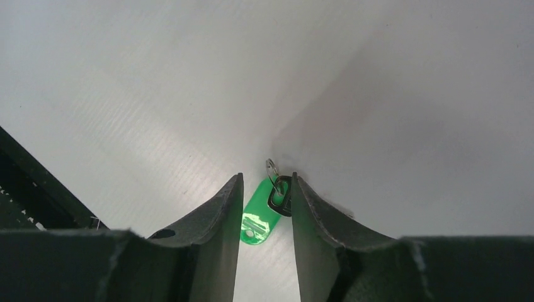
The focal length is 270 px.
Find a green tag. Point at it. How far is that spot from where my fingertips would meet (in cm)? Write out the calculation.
Where the fingertips would meet: pixel (266, 181), depth ≈ 14.9 cm
Green tag: pixel (260, 217), depth ≈ 17.2 cm
Forward = object depth - fingertip depth = 17.2 - 14.9 = 2.3 cm
Right of the fingertips ≈ -0.4 cm
Down from the fingertips ≈ 2.5 cm
Straight-line distance = √(forward² + right² + down²) = √(2.3² + (-0.4)² + 2.5²) = 3.4 cm
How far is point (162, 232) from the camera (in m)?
0.077
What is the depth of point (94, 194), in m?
0.193
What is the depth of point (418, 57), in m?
0.154
